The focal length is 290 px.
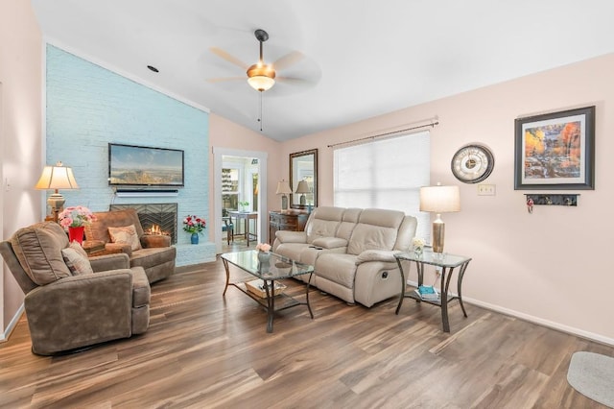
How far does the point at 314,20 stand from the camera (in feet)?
8.77

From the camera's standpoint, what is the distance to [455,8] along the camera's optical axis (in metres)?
2.23

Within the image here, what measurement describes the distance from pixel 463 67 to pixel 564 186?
148 cm

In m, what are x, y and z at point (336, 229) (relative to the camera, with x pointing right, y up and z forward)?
(0.45, -0.39, 4.43)

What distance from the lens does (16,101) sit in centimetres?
289

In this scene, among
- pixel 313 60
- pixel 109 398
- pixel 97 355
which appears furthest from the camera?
pixel 313 60

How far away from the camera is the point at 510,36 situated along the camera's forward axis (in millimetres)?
2420

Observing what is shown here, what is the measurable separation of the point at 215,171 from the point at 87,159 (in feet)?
6.61

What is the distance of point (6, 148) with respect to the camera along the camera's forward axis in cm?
254

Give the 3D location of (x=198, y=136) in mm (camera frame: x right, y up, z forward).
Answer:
(-2067, 1284, 5465)

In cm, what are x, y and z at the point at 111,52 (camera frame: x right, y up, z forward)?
(-278, 216, 409)

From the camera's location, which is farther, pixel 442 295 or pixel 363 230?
pixel 363 230

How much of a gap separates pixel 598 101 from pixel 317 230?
346 centimetres

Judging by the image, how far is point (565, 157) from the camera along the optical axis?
2.66m

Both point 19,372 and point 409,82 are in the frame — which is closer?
point 19,372

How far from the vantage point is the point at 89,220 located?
3.32 m

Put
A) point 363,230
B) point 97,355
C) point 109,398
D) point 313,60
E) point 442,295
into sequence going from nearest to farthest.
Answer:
point 109,398 → point 97,355 → point 442,295 → point 313,60 → point 363,230

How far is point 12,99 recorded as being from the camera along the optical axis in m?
2.77

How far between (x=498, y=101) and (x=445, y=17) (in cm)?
124

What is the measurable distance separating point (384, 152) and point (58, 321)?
4125 millimetres

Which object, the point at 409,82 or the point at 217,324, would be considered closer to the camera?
the point at 217,324

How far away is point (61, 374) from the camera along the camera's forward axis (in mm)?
2012

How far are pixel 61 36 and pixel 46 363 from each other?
13.7 feet
